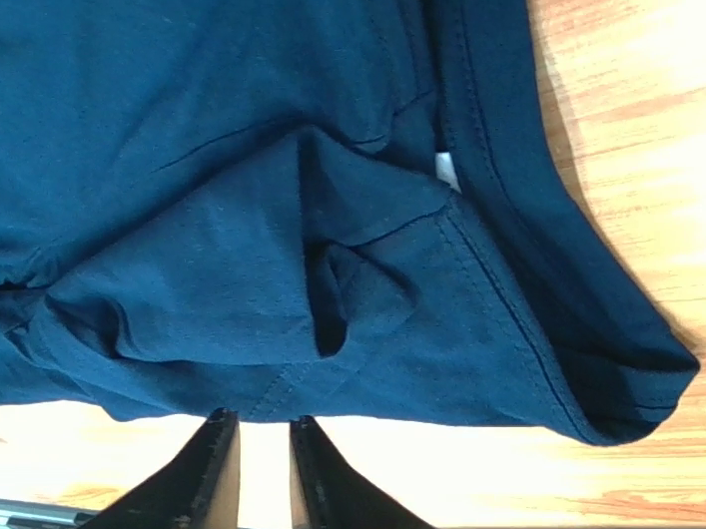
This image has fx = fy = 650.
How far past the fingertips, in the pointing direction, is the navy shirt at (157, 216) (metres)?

0.09

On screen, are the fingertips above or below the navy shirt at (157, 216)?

below

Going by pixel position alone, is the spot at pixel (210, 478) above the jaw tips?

no

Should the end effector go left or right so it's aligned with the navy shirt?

left

